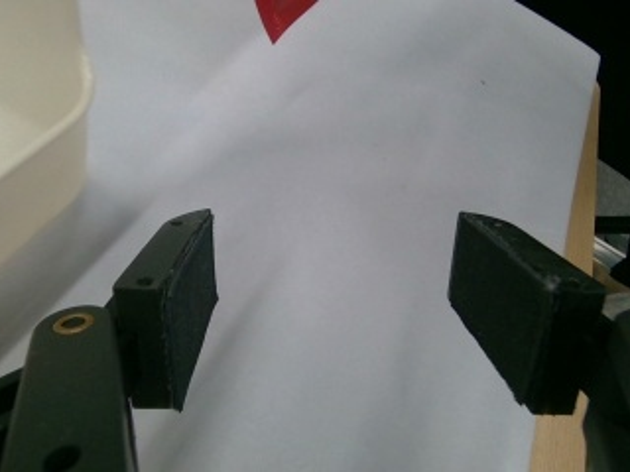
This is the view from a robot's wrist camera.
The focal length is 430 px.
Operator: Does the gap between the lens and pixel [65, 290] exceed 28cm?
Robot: No.
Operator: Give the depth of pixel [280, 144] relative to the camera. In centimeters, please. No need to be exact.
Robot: 21cm or so.
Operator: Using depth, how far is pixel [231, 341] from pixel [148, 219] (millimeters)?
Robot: Best guess: 59mm.
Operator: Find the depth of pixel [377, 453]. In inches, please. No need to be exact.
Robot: Estimated at 6in.
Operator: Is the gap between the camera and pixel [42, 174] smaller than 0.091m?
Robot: No.
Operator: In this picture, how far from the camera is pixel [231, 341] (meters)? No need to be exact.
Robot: Maybe 0.16m.
